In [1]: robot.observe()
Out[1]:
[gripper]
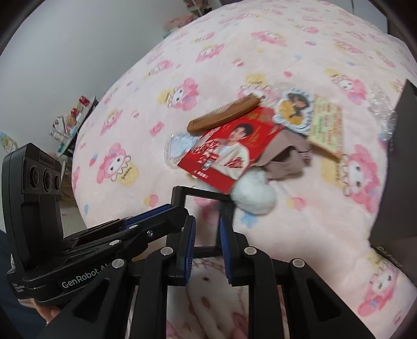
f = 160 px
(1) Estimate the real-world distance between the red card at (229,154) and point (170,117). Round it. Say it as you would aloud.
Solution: Sixteen centimetres
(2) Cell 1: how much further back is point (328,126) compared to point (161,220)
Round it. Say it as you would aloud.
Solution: Five centimetres
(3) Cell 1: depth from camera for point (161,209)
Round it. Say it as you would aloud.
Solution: Fifteen centimetres
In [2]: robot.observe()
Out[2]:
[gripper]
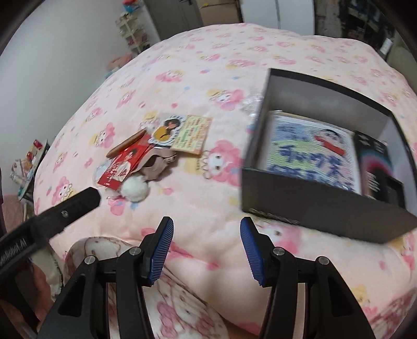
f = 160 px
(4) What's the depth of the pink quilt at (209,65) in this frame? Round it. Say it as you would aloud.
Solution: Forty-six centimetres
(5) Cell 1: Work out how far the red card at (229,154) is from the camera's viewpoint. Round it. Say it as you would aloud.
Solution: Eighteen centimetres
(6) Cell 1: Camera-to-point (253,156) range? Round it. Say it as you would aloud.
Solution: Seventeen centimetres
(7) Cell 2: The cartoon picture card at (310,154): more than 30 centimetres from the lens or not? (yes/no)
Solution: No
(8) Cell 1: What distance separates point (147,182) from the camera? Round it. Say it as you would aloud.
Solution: Twenty-four centimetres
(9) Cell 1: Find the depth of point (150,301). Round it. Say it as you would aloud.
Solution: Four centimetres
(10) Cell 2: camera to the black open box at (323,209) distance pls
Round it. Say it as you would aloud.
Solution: Thirteen centimetres
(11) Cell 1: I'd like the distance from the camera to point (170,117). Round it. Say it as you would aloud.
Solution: Twenty-eight centimetres
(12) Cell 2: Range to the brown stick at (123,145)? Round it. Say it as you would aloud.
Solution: Thirty-two centimetres
